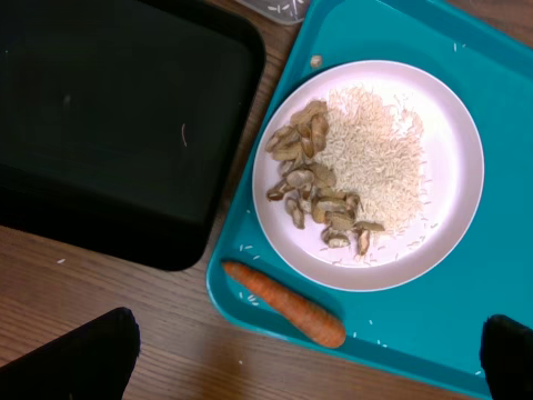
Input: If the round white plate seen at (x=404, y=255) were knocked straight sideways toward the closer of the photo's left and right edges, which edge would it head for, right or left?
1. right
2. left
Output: 1. right
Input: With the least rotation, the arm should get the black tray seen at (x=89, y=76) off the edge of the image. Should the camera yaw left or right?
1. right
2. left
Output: 1. right
